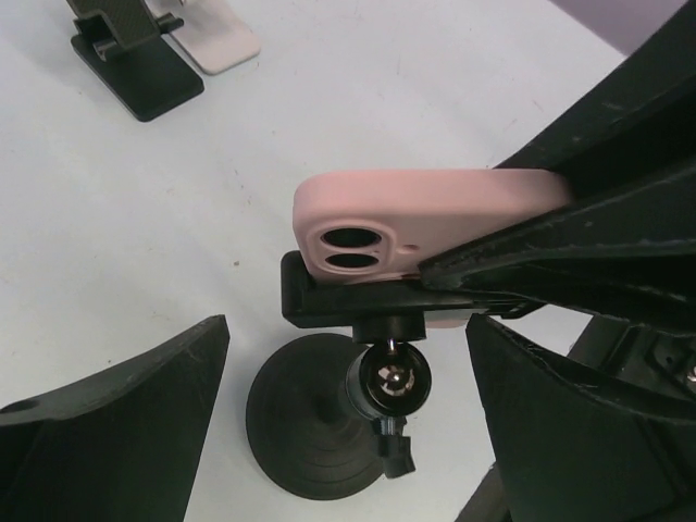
please estimate depth for the phone stand @ <120, 42>
Measure in cm.
around 33 cm

Left/right offset of the pink case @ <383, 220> with respect to the end effector, in cm?
1 cm to the right

In which direction and by how much should the end effector translate sideways to align with the phone stand @ <120, 42>, in cm?
18 cm to the left

